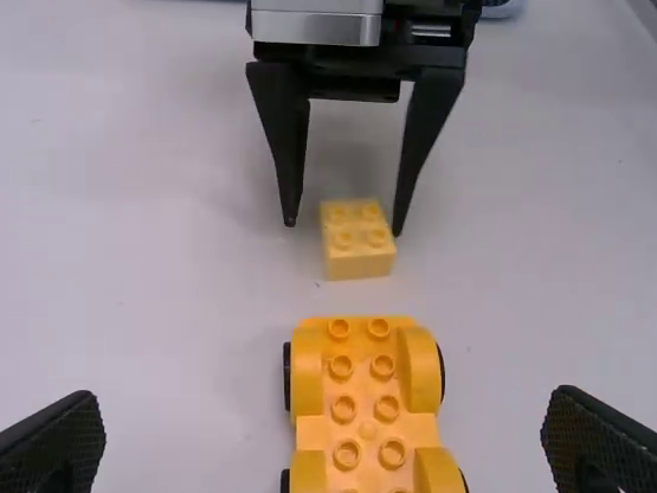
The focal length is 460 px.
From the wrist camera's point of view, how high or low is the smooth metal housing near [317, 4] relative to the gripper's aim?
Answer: 78 millimetres up
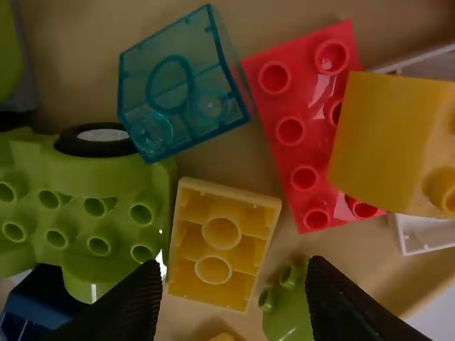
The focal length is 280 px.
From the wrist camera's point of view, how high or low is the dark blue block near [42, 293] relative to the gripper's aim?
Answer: 9 millimetres down
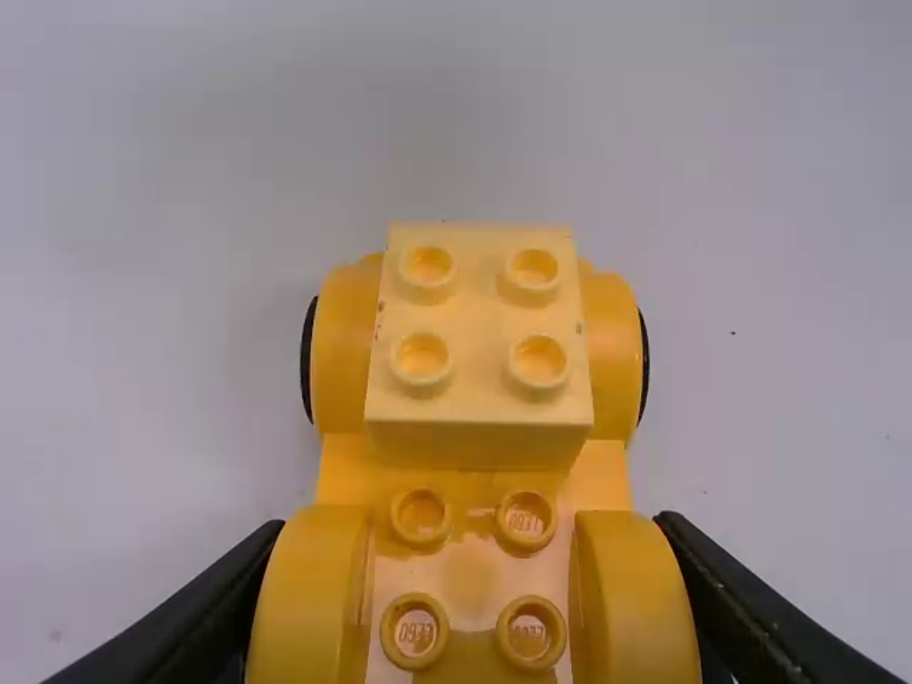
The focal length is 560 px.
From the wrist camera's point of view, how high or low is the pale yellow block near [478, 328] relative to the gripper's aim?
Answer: 38 millimetres up
